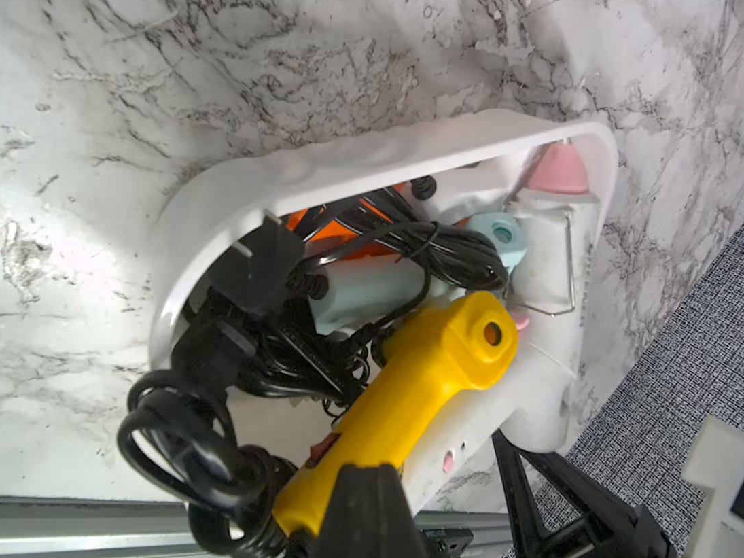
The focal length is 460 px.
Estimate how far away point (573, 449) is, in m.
0.70
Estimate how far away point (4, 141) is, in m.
0.14
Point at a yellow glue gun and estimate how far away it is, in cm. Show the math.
Position in the image: (413, 397)
Edges: (276, 521), (502, 303)
Apparent span = √((502 - 276)² + (521 - 303)²) = 314 px
Real span ≈ 11.3 cm
Depth = focal length · real span / apparent span = 460 · 11.3 / 314 = 16.6 cm
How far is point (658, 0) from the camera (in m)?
0.30
